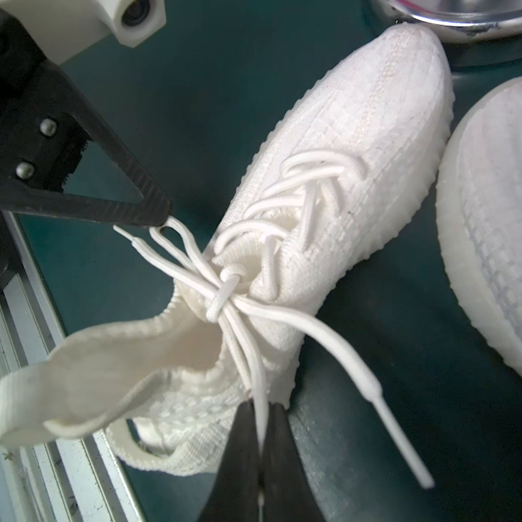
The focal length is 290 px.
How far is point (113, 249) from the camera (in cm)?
23.8
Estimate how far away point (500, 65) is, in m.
0.169
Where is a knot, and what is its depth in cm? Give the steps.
Position in the image: (232, 272)
Edge pixels: (205, 317), (239, 263)
Size in the image = √((239 − 205)² + (317 − 263)²) = 64 px
Real size ≈ 2.8 cm
Distance from the camera = focal length × real size / size in the image = 290 × 2.8 / 64 = 12.7 cm
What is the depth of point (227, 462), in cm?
6.9
